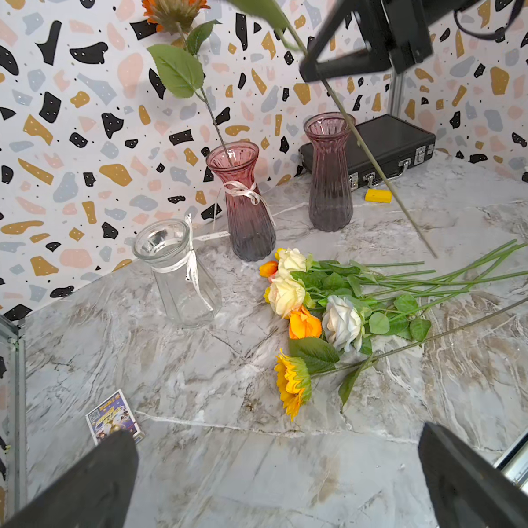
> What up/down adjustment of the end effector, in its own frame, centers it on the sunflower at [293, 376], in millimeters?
210 down
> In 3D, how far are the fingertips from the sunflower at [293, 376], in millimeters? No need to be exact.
320
